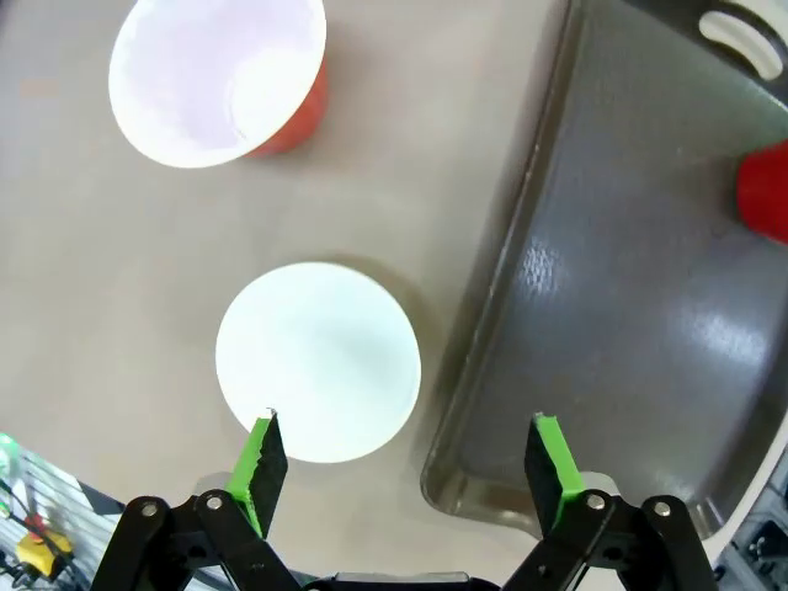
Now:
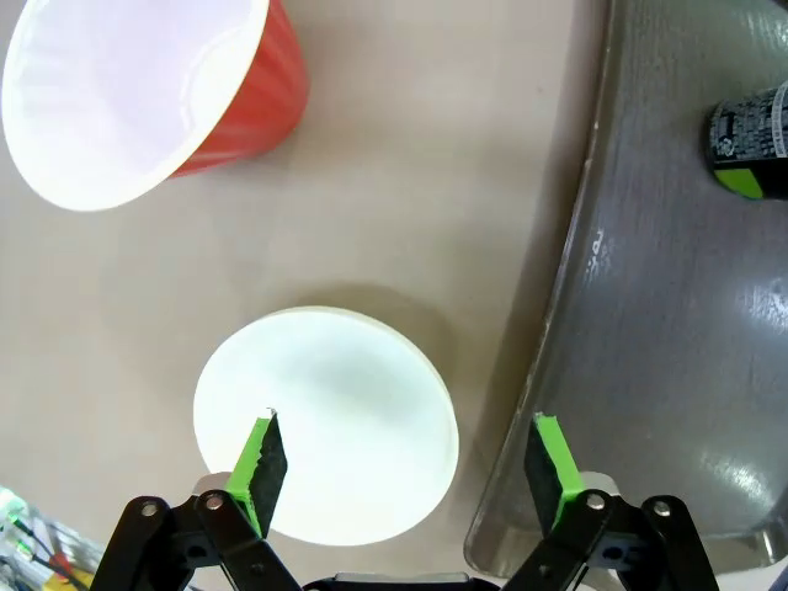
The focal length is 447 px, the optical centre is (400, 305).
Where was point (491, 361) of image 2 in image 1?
[449, 324]
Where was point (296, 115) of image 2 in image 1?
[316, 123]
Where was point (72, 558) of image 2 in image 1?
[46, 520]
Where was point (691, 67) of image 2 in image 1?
[625, 105]
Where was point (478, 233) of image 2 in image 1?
[445, 223]
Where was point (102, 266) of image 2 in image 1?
[140, 227]
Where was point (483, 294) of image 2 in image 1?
[445, 270]
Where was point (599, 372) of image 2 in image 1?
[535, 340]
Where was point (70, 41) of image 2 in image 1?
[159, 45]
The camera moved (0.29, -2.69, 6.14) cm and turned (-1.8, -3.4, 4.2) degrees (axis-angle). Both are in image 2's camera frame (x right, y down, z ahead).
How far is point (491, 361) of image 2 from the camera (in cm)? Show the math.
Match in image 1: (449, 324)
Lens distortion: small
Corrected for the turn = (449, 324) rotated by (1.8, 3.4, -4.2) degrees = (477, 305)
Shift in y = 305 − 361 = -56 px
Pixels from centre = 305 − 305 = 0 px
Depth = (focal length × move down − pixels from centre × move ahead) / shift = (447 × (-2.69) − 0 × 6.14) / (-56) = (-1202.43 − 0) / (-56) = -1202.43 / (-56) = 21.5 cm
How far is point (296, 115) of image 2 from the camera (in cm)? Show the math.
Match in image 1: (316, 123)
Lens distortion: too large to triangulate
Depth by eye ≈ 17.5 cm
